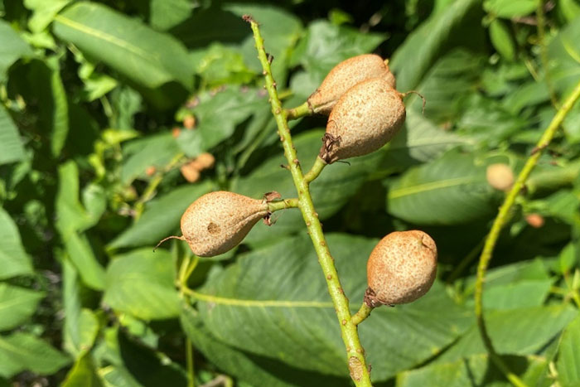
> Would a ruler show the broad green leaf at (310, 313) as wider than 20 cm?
No
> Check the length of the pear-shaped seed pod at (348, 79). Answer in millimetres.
Approx. 34 mm
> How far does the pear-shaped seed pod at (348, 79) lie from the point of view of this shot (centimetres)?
Approx. 33.0 cm
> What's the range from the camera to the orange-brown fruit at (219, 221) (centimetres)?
Approx. 30.4 cm
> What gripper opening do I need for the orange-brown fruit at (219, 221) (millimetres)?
Approx. 22 mm
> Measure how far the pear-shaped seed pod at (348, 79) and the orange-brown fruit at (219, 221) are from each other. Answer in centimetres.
Approx. 7.7 cm
